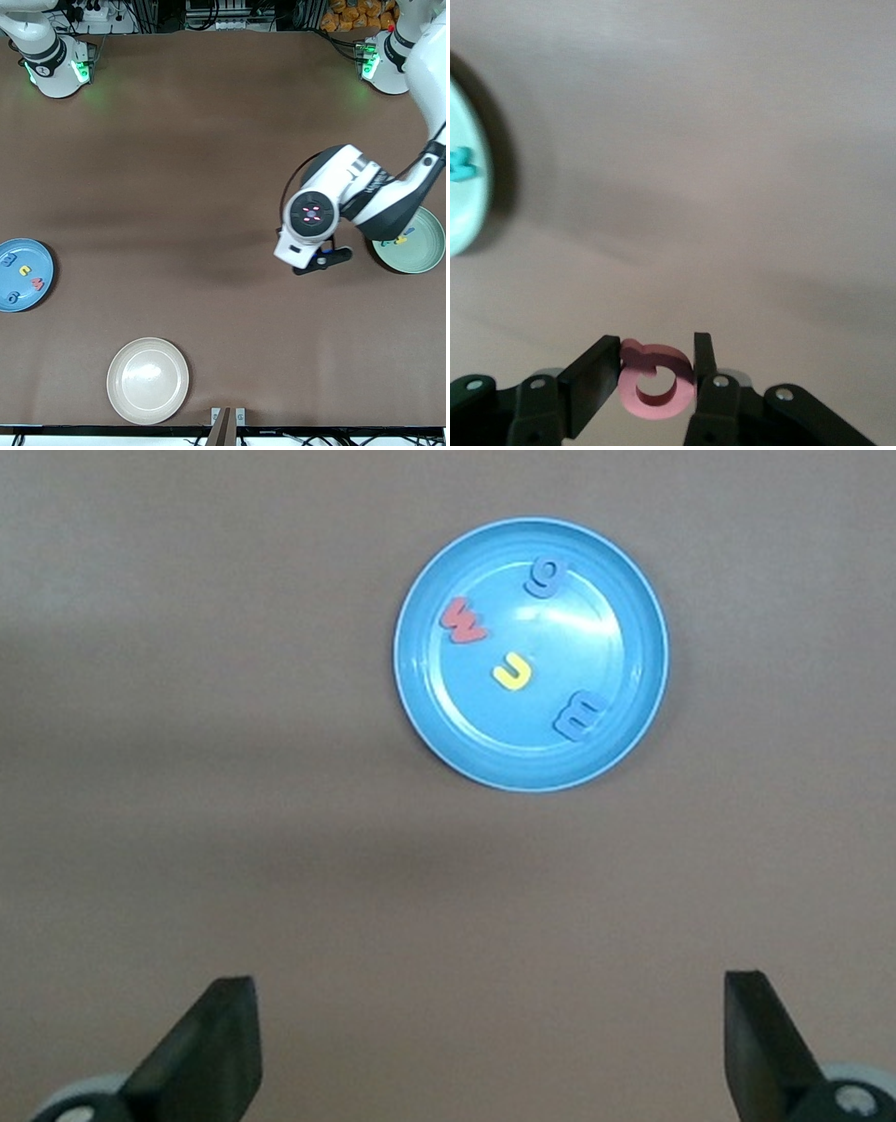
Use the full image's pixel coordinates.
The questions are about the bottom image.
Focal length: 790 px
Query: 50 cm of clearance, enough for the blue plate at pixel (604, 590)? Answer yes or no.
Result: Yes.
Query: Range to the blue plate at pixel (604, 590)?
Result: 58.3 cm.
